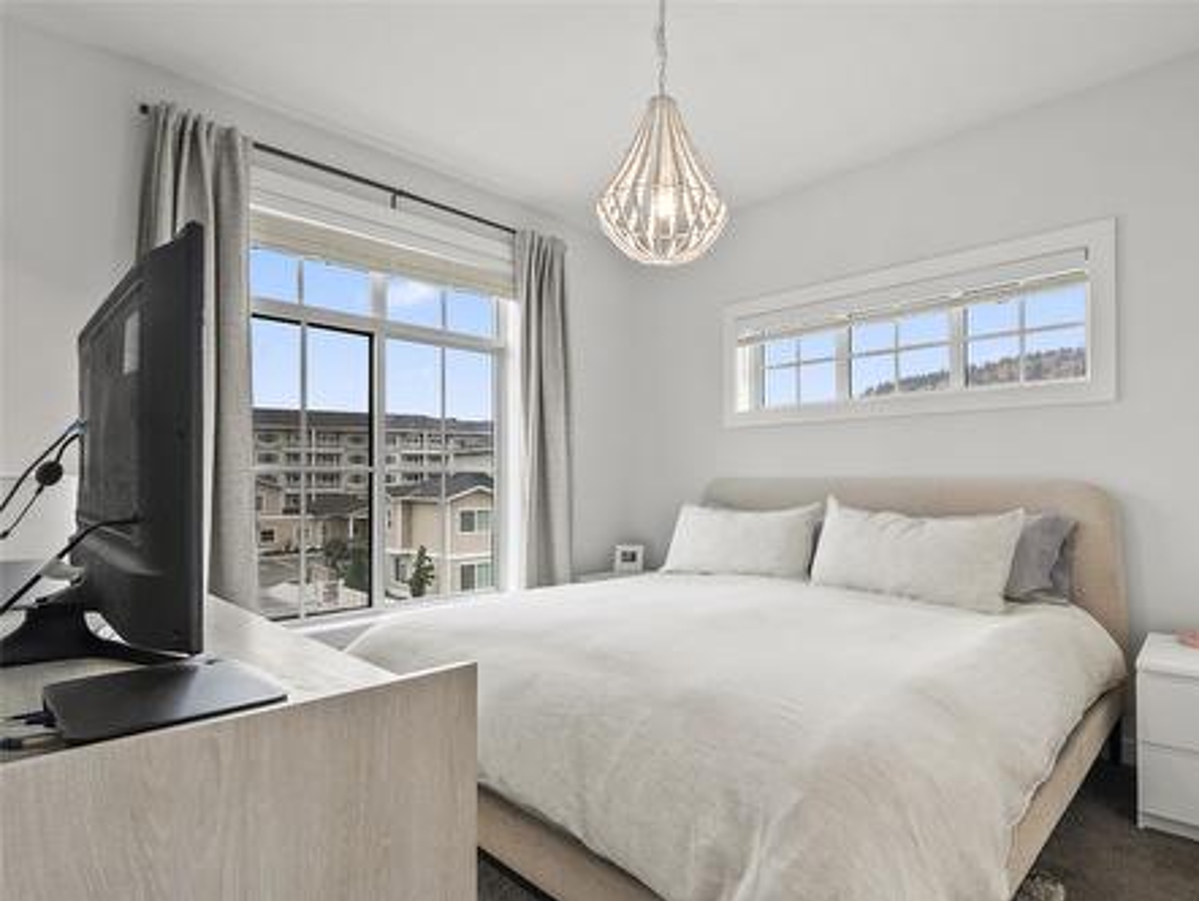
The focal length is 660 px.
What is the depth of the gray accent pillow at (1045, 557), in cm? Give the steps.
Edges: (1040, 512), (1040, 601)
Real span ≈ 33.7 cm
Span in the image = 601 - 512 = 89 px
Distance from the camera = focal length · real span / span in the image = 660 · 33.7 / 89 = 249.9 cm
